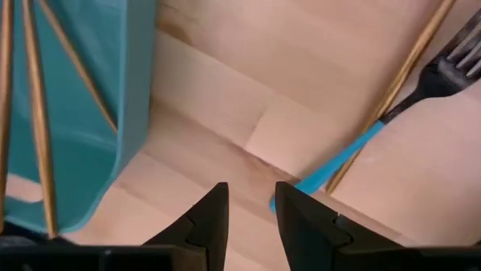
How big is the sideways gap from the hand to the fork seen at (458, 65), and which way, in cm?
right: 10.6 cm

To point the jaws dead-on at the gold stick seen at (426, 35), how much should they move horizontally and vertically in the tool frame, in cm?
right: 9.0 cm, up: 6.2 cm

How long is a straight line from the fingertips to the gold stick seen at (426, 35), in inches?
4.7 in

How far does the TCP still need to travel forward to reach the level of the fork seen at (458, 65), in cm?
4.3 cm

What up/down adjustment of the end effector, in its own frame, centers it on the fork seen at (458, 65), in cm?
up: 4.8 cm

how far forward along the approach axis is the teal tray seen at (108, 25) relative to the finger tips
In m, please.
0.089 m

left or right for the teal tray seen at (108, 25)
left

